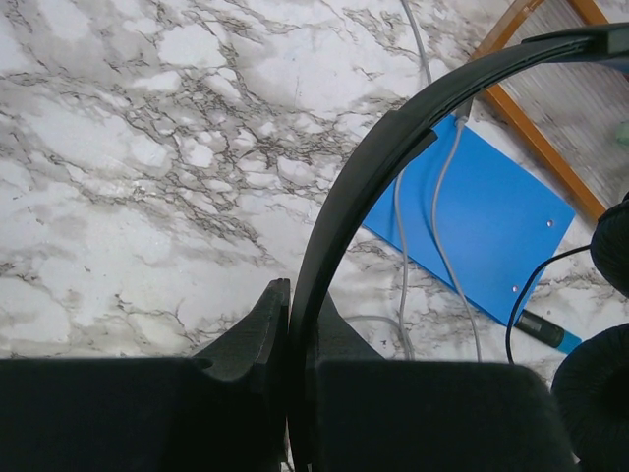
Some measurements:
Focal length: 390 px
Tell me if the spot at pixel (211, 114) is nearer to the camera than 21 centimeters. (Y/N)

N

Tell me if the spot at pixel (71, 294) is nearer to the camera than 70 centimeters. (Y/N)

Y

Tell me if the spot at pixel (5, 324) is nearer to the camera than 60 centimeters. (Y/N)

Y

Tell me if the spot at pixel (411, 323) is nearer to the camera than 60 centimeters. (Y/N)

Y

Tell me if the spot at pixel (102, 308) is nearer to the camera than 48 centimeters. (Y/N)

Y

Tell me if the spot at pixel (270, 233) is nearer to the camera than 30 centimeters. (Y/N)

N

